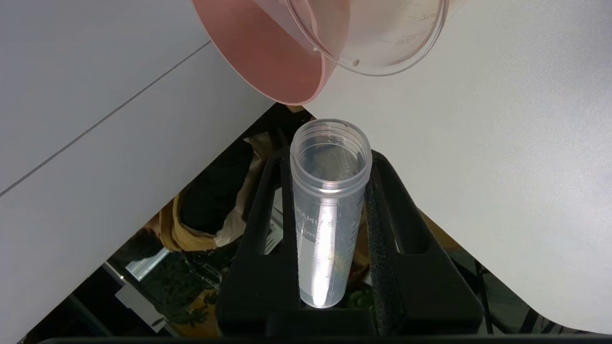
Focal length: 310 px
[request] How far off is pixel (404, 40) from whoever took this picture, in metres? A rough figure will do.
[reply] 0.25 metres from the camera.
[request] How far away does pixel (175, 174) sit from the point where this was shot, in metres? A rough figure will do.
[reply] Somewhere near 0.67 metres.
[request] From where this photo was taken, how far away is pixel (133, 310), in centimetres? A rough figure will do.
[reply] I'd estimate 317 centimetres.
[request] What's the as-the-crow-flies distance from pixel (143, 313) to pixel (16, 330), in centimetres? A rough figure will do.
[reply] approx 311 centimetres
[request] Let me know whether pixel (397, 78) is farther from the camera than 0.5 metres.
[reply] No
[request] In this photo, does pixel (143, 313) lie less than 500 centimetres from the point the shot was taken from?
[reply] Yes
